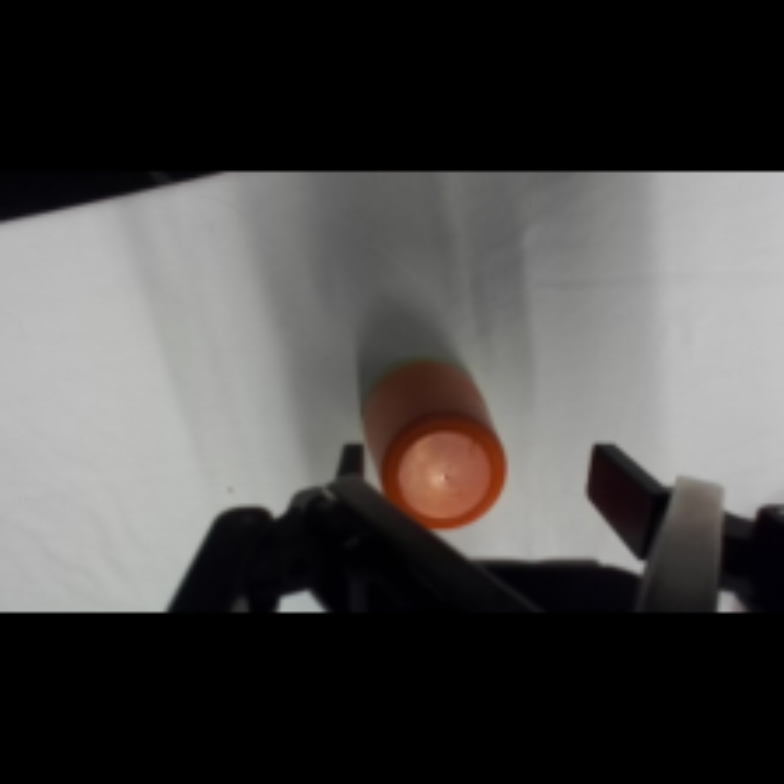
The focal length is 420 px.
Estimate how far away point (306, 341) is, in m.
0.27
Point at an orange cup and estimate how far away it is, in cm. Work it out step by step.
Position in the image: (435, 449)
Edges: (379, 465), (491, 424)
Size in pixels = √((491 - 379)² + (465 - 424)²) = 119 px
Actual size ≈ 5.4 cm
Distance from the camera = focal length · actual size / size in pixels = 420 · 5.4 / 119 = 19.1 cm
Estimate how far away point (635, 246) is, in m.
0.26
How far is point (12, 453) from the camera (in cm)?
27.3
